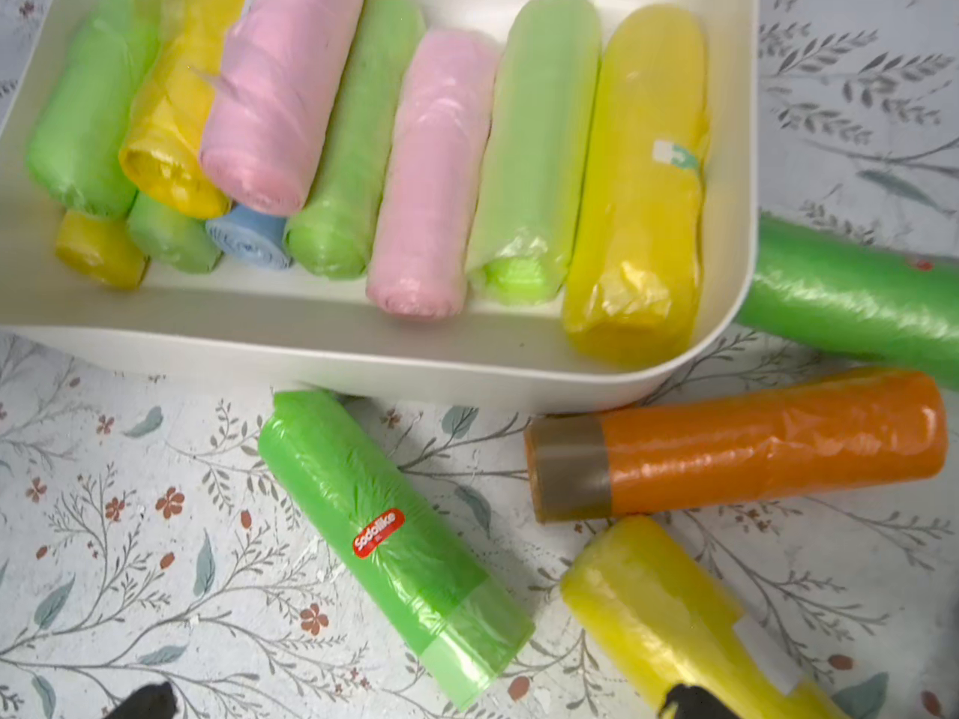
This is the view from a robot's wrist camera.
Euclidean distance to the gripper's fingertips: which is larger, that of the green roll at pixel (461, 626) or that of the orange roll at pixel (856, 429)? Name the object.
orange roll

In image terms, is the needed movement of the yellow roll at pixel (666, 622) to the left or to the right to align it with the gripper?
left

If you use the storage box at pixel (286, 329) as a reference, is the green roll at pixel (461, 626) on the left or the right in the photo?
right

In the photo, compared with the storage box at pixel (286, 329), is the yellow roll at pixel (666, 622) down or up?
down

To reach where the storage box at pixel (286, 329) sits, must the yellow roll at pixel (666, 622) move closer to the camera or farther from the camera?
farther

